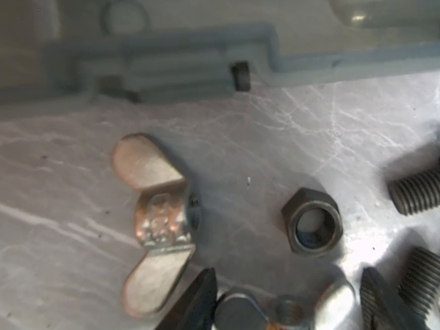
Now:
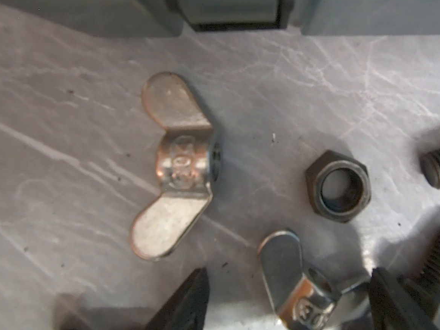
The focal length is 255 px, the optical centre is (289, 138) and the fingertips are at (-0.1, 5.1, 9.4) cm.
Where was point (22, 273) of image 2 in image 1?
out of view
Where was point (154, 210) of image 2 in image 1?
[142, 270]
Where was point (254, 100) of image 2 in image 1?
[227, 147]
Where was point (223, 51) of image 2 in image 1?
[194, 105]
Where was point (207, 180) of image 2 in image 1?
[187, 232]
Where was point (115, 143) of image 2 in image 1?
[93, 202]
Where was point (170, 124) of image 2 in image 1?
[144, 185]
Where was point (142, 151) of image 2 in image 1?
[121, 206]
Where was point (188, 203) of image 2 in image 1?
[174, 257]
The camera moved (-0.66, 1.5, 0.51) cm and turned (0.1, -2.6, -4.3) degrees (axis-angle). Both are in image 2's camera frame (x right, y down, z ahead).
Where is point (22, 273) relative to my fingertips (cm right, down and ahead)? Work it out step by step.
Same point in image 1: out of view, so can't triangulate
Estimated depth ≈ 9.1 cm
Right of the camera ≈ -9.6 cm
Down from the camera ≈ 4.5 cm
Offset = (right, down, depth) - fingertips = (-9.6, 4.5, 9.1) - (-0.1, 5.1, 9.4) = (-9.5, -0.6, -0.3) cm
Between the fingers? no
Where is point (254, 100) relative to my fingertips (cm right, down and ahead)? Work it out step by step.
Same point in image 1: (227, 147)
Lens distortion: small
With the camera's turn undone = (227, 147) rotated by (-0.1, 2.6, 4.3) degrees = (239, 143)
Shift in y = 143 - 100 = 43 px
Pixels from centre = 143 - 138 = 5 px
Depth = (focal length · move down - pixels from centre · move ahead) / shift = (255 · 1.5 - 5 · 0.51) / 43 = (382.5 - 2.55) / 43 = 379.95 / 43 = 8.8 cm
Right of the camera = (x - centre x) · depth / focal length = (254 - 289) · 8.8 / 255 = -1.2 cm
Down from the camera = (y - centre y) · depth / focal length = (100 - 138) · 8.8 / 255 = -1.3 cm
Offset = (right, down, depth) - fingertips = (-1.2, -1.3, 8.8) - (-0.1, 5.1, 9.4) = (-1.1, -6.4, -0.6) cm
Between the fingers? no
